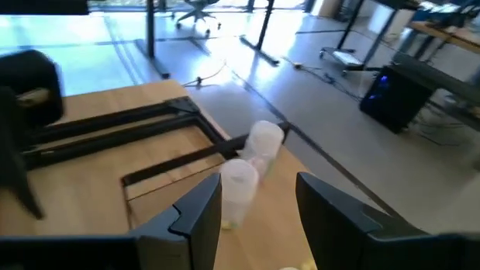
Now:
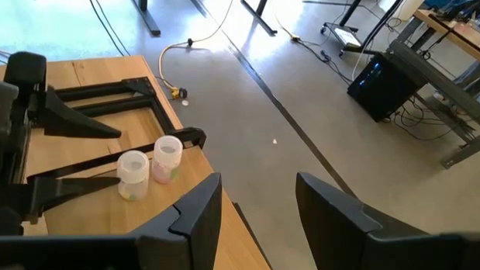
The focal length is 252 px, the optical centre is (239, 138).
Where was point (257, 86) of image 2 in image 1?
[268, 112]
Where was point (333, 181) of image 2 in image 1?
[367, 198]
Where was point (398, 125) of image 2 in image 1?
[418, 134]
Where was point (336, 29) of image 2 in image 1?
[334, 53]
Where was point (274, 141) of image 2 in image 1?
hidden
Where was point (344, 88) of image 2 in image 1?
[354, 105]
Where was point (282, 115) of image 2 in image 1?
[300, 138]
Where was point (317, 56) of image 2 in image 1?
[321, 78]
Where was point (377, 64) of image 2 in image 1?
[384, 77]
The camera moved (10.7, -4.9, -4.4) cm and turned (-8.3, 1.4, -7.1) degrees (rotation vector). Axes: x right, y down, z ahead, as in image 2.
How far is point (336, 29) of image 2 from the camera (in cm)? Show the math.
Same point in image 1: (334, 53)
Lens distortion: small
Corrected for the turn = (334, 53) rotated by (8.3, -1.4, 7.1) degrees = (345, 24)
Parallax in x = 345 - 336 = 9 px, too small to triangulate
Estimated depth: about 324.8 cm
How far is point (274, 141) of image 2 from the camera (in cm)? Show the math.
Same point in image 1: hidden, so can't triangulate
Estimated depth: about 187.3 cm
